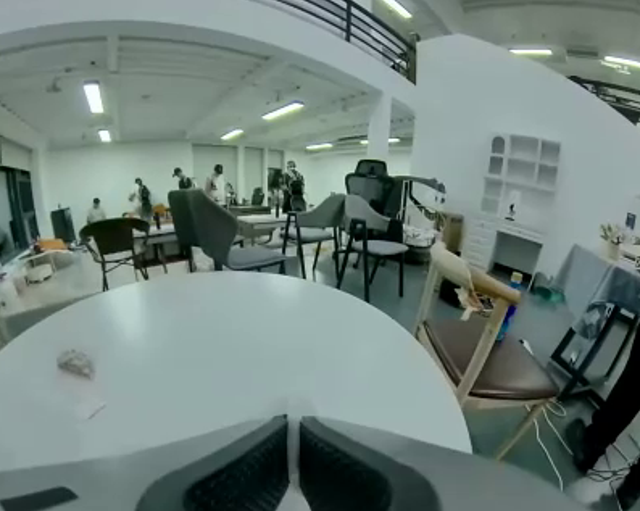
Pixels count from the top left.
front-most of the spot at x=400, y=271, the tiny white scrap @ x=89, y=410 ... tiny white scrap @ x=89, y=410
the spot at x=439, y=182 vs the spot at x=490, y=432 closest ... spot at x=490, y=432
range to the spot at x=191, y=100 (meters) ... 3.91
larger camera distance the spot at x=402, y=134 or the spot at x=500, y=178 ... spot at x=402, y=134
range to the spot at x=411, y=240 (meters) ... 2.82
